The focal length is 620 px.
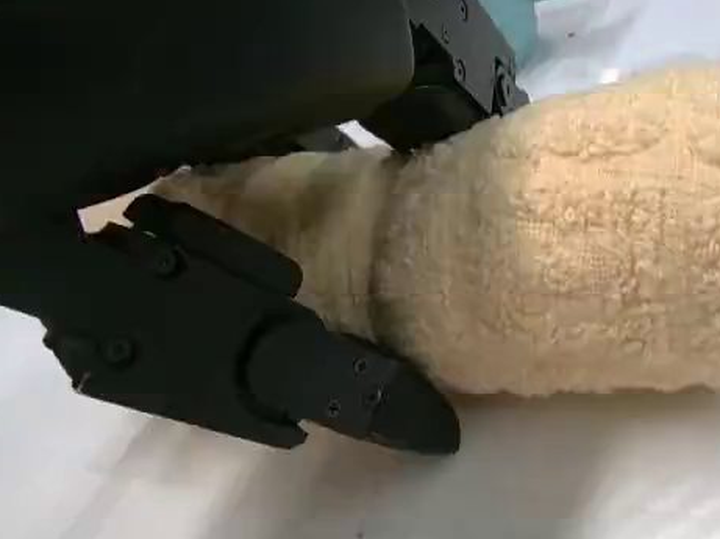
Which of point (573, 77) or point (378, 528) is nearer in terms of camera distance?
point (378, 528)

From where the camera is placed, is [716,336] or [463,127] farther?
[463,127]

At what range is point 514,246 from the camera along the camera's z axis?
104mm

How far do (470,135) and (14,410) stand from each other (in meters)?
0.219

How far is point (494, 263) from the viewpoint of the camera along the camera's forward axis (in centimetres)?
10.7

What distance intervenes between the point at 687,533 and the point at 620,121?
0.069 meters

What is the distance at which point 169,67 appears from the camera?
6.2 centimetres

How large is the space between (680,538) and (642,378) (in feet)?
0.086

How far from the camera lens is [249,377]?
0.095 metres

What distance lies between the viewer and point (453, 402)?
0.142m

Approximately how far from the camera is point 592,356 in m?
0.105

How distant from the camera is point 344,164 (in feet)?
0.431

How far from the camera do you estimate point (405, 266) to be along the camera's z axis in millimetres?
117

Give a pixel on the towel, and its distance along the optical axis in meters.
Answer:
(589, 236), 0.099 meters

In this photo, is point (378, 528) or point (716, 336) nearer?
point (716, 336)

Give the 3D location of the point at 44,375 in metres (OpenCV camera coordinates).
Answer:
(-0.126, 0.043, 0.262)

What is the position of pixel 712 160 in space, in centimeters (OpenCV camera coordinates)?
(5.6, -1.7, 9.1)

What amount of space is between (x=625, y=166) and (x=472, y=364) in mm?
46
